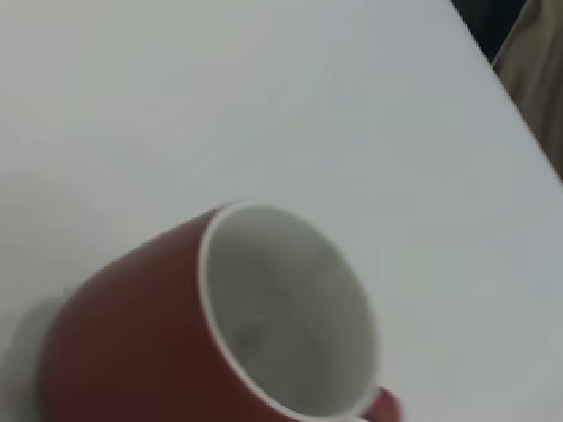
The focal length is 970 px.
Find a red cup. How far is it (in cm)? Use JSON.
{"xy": [200, 367], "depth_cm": 26.4}
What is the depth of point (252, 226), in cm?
30.4
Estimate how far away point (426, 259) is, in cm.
53.2
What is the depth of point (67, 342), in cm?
29.4
